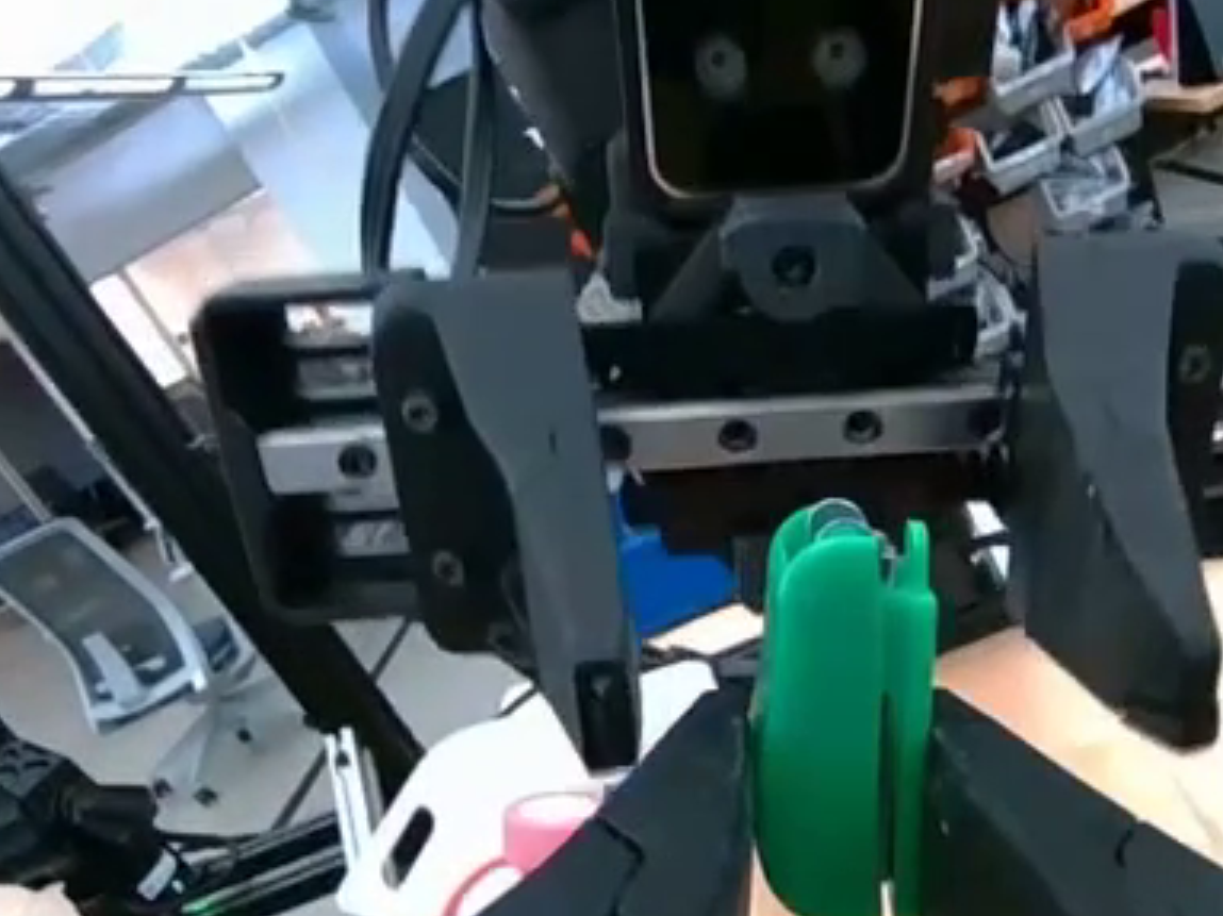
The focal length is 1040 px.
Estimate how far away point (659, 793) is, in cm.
7.9
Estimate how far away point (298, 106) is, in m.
4.87
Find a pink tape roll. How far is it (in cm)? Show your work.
Pixel: (531, 815)
Endpoints: (505, 854), (573, 791)
Apparent size = √((573 − 505)² + (854 − 791)²) = 93 px
Actual size ≈ 4.8 cm
Depth = focal length × actual size ÷ apparent size = 1040 × 4.8 ÷ 93 = 53.7 cm
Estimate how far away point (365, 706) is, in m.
0.63
